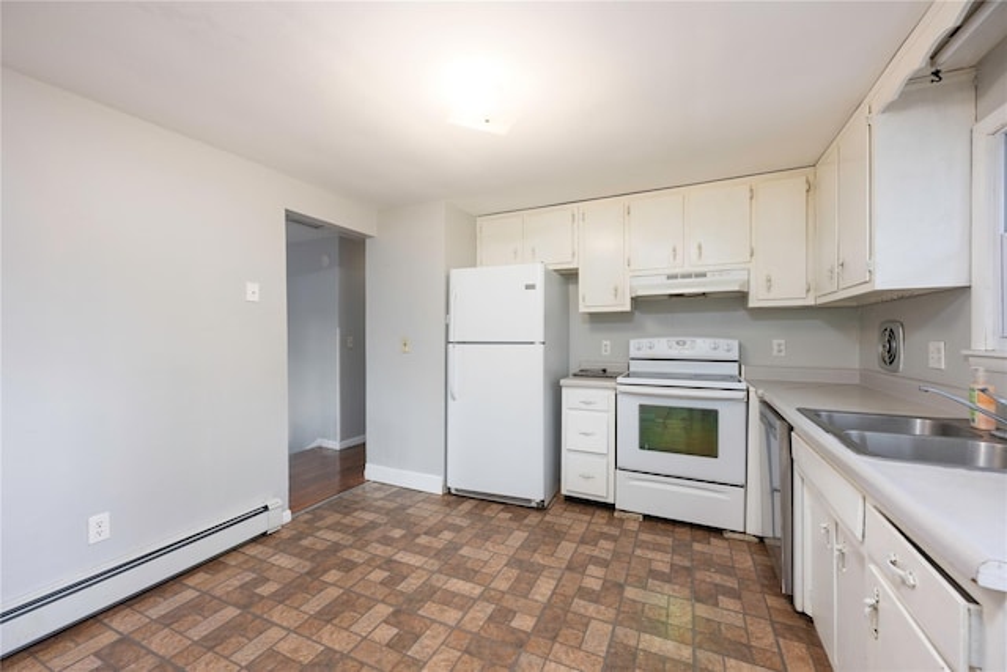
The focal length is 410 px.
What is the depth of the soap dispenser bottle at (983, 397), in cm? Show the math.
Edges: (981, 367), (985, 431)
Real size ≈ 21.3 cm
Size in the image = √((985 − 981)² + (431 − 367)²) = 64 px
Depth = focal length × real size ÷ size in the image = 410 × 21.3 ÷ 64 = 136.5 cm
